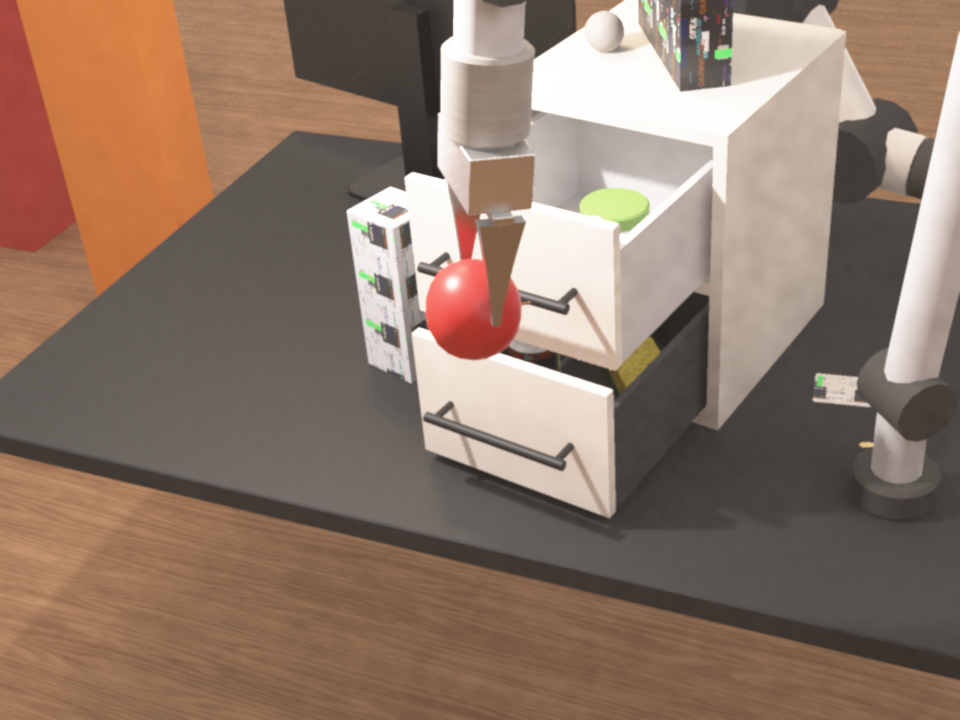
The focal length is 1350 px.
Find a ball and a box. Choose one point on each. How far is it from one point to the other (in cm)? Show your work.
Ball: pixel (604, 31), depth ≈ 143.0 cm
Box: pixel (387, 281), depth ≈ 151.1 cm
Offset across the image ≈ 35.2 cm
Depth offset = 151.1 − 143.0 = 8.1 cm
Total distance = √(offset across the image² + depth offset²) = √(35.2² + 8.1²) = 36.1 cm
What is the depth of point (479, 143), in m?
0.955
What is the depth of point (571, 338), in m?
1.260
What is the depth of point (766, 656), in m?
2.111
